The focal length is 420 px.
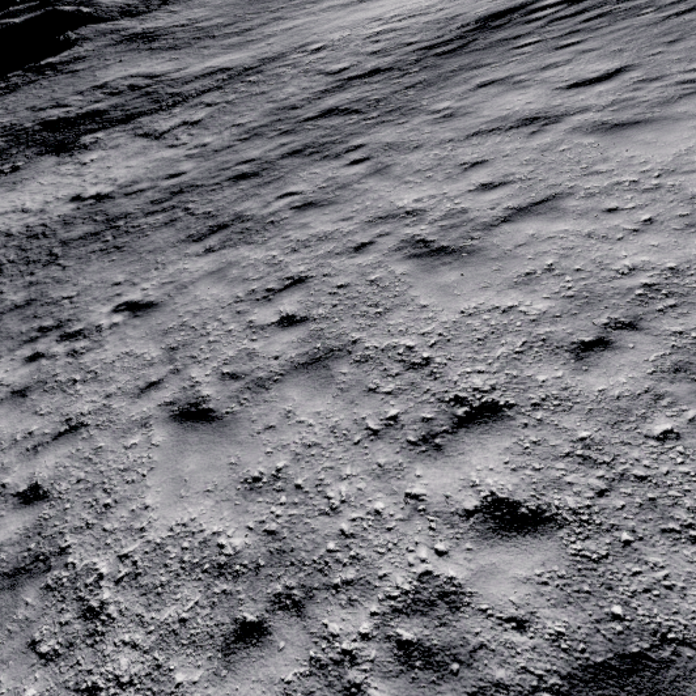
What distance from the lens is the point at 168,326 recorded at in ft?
24.6

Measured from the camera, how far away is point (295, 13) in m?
35.9

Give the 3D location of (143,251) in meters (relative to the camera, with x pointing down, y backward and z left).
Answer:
(-2.36, -10.62, 5.12)

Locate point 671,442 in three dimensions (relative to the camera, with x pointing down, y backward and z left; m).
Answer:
(0.76, -3.29, -2.57)

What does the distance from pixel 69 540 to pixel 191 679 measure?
243 centimetres

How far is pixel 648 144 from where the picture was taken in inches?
261

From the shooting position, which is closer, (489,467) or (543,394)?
(489,467)

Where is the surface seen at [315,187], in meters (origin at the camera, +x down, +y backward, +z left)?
(-3.69, -10.02, 0.75)

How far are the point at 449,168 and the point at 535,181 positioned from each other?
1950mm

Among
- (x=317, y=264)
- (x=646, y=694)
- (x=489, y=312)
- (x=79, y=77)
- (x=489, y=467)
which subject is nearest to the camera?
(x=646, y=694)

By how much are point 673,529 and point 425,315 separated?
330 centimetres

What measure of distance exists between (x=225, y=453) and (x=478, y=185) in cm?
609

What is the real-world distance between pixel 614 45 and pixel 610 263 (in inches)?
337

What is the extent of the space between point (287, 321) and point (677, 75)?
8.49 m

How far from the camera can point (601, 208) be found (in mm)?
5839

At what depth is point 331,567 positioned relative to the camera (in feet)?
11.2

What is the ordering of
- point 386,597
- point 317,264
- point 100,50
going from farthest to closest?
point 100,50 → point 317,264 → point 386,597

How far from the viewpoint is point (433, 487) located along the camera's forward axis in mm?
3658

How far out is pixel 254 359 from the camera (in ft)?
19.4

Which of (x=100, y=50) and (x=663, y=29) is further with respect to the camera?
(x=100, y=50)

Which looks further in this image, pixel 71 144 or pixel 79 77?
pixel 79 77

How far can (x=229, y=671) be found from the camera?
10.1 ft

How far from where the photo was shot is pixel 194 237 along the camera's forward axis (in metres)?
10.3
